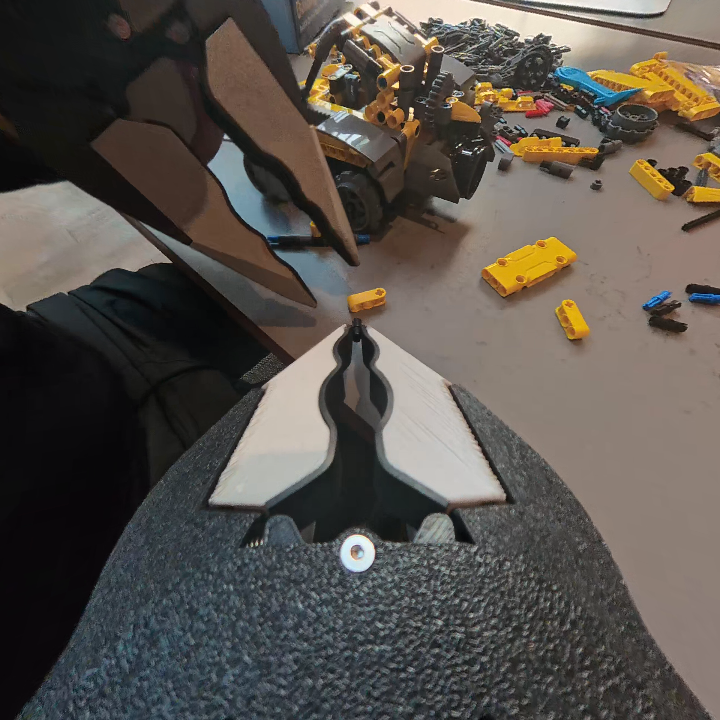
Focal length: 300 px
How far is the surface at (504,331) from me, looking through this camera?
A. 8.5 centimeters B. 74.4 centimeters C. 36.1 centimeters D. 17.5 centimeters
D
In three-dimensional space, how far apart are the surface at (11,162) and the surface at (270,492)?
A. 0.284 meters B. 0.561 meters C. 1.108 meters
A
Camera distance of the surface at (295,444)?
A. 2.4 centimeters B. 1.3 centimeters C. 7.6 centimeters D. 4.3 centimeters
C
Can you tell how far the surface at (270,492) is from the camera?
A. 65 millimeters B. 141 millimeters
A
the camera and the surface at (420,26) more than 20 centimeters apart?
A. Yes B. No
A
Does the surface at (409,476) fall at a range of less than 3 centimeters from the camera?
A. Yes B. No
B
